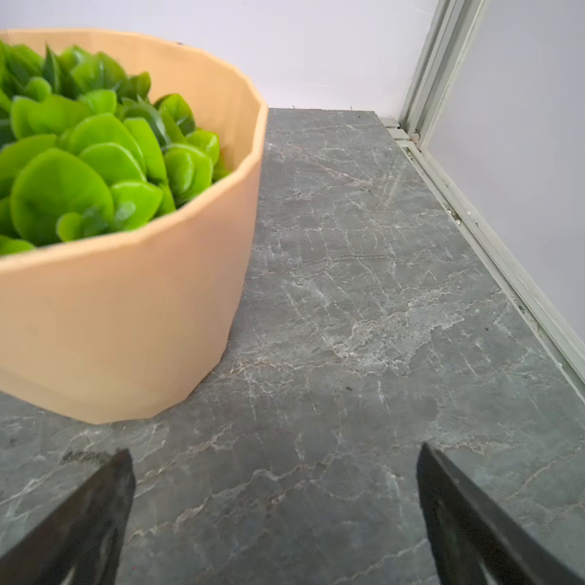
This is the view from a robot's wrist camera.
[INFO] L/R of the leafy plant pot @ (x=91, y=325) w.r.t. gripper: left
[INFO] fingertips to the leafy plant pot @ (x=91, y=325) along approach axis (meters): 0.007
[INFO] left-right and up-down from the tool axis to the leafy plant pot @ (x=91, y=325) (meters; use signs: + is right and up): (-0.046, 0.043)
